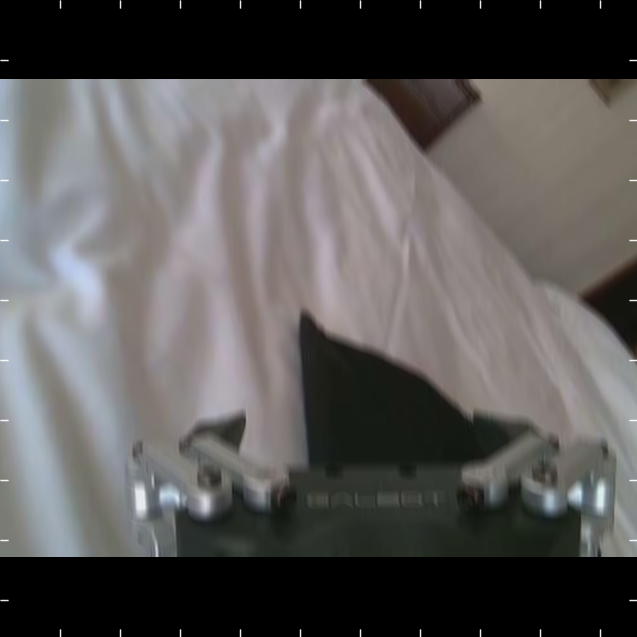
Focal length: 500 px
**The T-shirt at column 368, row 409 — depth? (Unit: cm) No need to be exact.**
33

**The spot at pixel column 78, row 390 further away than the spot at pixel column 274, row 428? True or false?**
false

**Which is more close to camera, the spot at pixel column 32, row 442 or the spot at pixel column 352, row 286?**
spot at pixel column 32, row 442

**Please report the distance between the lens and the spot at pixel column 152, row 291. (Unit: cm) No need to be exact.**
26

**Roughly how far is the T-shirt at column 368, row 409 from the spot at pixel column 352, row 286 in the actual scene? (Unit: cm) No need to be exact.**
14

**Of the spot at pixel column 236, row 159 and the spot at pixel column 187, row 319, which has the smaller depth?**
spot at pixel column 187, row 319

